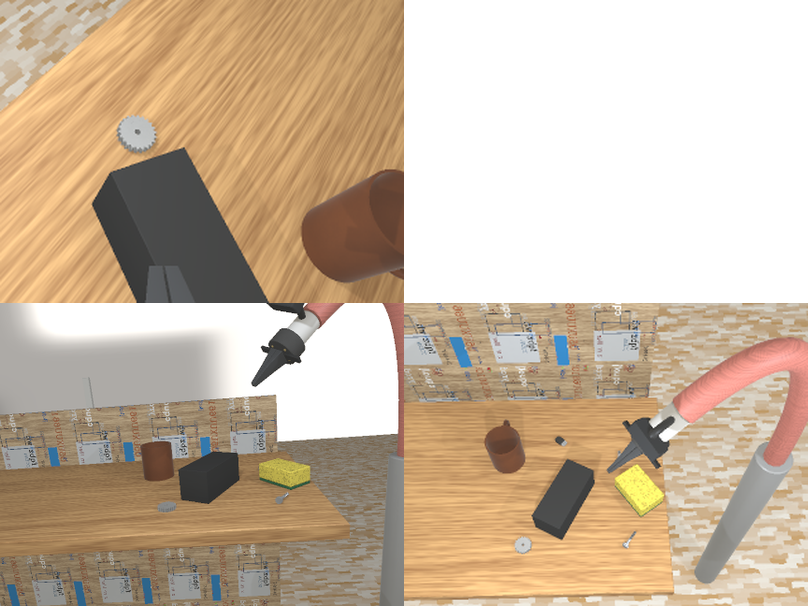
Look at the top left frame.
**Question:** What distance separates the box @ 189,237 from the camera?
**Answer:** Around 33.0 cm

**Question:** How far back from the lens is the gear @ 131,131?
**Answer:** Around 42.4 cm

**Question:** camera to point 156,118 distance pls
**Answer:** Around 45.3 cm

